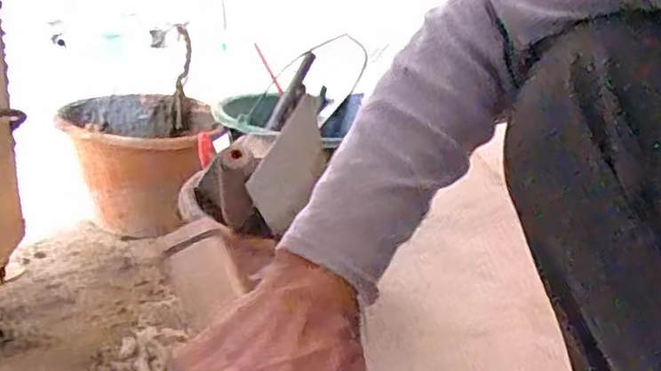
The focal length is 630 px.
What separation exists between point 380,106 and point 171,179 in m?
0.588

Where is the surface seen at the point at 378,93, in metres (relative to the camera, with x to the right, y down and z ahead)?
(0.029, -0.055, 0.378)

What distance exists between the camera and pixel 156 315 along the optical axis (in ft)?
2.495

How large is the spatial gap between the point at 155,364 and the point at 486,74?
19.52 inches

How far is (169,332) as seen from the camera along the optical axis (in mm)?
735

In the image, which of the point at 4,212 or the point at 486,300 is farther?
the point at 486,300

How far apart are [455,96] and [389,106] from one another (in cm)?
3.9

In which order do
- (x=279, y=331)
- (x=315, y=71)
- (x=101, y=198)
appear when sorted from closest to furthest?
(x=279, y=331), (x=101, y=198), (x=315, y=71)

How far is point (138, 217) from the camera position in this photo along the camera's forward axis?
0.921 m

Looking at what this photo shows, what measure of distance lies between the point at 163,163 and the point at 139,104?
154 mm

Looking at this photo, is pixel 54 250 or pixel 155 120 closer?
pixel 54 250

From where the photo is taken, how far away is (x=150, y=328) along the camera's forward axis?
74.2 cm

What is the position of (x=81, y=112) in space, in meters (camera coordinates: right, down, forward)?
(-0.375, -0.110, 0.956)

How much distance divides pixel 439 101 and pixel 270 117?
779 millimetres

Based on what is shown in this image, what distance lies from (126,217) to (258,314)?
658mm

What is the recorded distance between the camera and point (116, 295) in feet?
2.590

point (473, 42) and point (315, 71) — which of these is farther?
point (315, 71)

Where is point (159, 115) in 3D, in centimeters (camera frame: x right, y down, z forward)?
(-27.0, -11.0, 100.2)

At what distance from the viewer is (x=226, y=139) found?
0.924m

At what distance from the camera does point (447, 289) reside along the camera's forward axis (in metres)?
0.898

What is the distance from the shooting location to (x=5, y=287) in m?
0.768

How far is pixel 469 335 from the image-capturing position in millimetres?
802

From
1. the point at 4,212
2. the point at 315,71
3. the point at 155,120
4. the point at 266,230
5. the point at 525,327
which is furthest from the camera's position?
the point at 315,71
